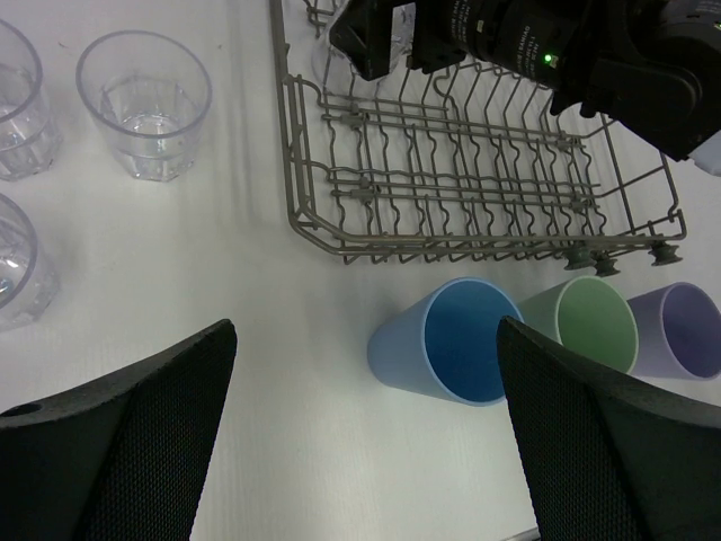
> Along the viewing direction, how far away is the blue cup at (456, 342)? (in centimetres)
37.3
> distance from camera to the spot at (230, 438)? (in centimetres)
34.2
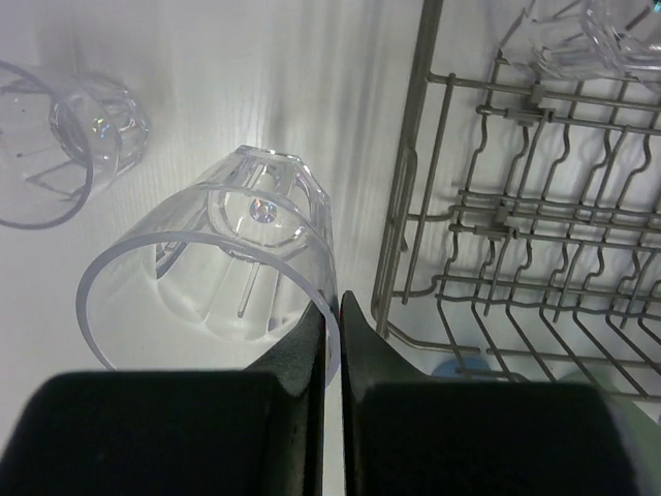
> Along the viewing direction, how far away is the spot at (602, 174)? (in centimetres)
28.9
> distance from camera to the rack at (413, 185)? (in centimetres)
28.6
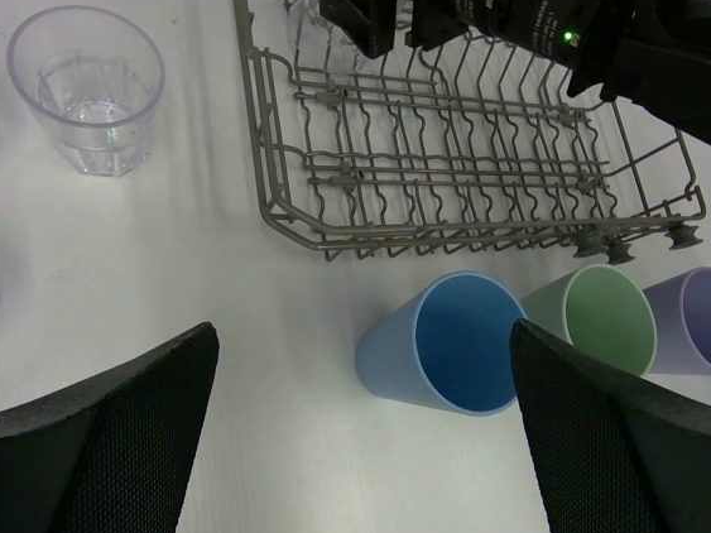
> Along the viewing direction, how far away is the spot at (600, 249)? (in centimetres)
41.9
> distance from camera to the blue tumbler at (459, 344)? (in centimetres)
36.6
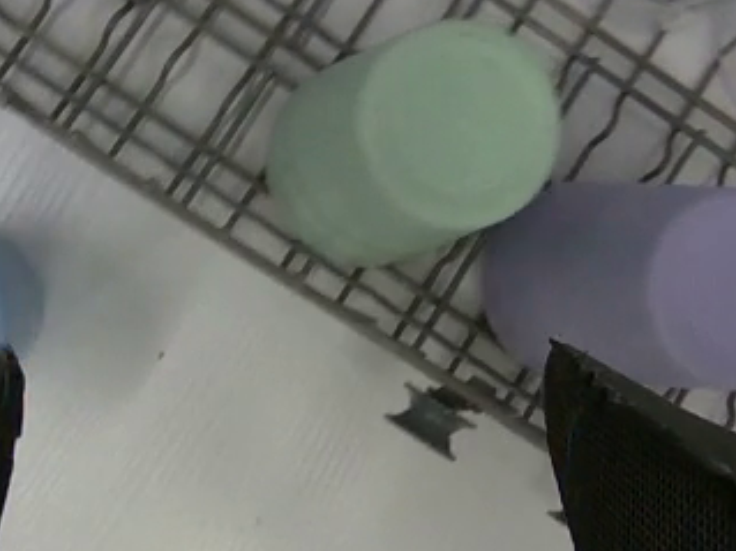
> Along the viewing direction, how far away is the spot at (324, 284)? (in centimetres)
39.3
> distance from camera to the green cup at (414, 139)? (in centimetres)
25.6
